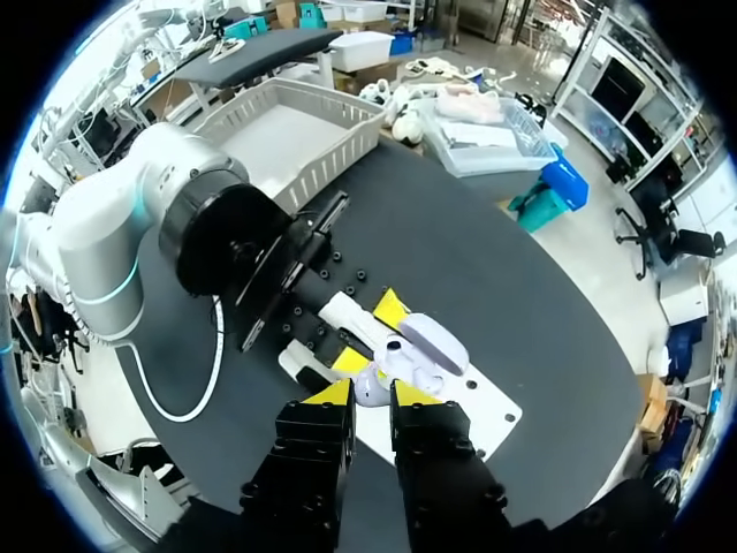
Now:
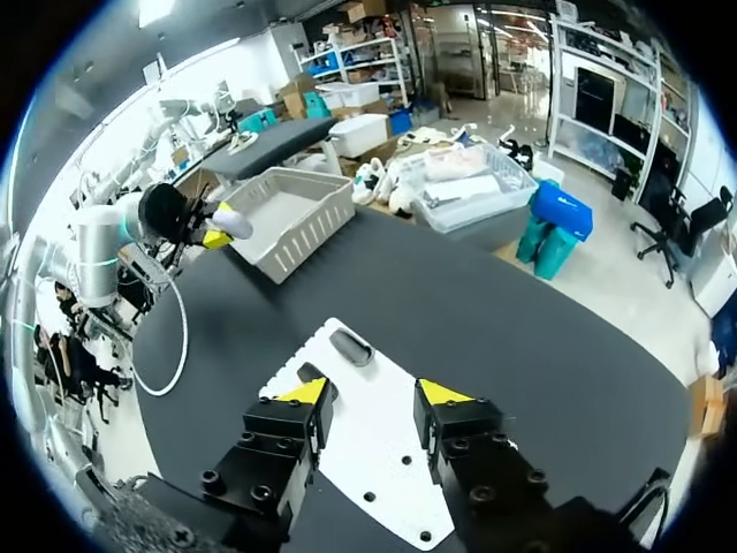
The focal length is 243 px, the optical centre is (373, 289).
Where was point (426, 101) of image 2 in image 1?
[434, 30]
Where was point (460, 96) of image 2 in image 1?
[469, 32]
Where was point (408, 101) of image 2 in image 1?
[413, 26]
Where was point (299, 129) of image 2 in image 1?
[295, 39]
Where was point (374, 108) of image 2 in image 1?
[376, 27]
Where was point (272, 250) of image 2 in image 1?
[290, 183]
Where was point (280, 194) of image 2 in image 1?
[279, 107]
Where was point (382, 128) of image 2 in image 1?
[386, 48]
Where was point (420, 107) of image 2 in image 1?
[426, 34]
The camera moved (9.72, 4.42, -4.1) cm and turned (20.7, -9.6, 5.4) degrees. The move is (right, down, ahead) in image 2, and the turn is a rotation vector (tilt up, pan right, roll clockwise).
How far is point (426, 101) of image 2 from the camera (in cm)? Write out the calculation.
In image 1: (434, 30)
Lens distortion: too large to triangulate
Depth: about 268.0 cm
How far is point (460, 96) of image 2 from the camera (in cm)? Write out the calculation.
In image 1: (469, 32)
Lens distortion: too large to triangulate
Depth: about 361.6 cm
